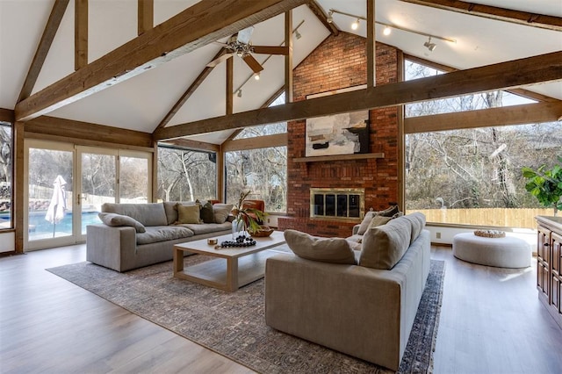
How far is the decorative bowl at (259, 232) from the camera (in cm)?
407.4
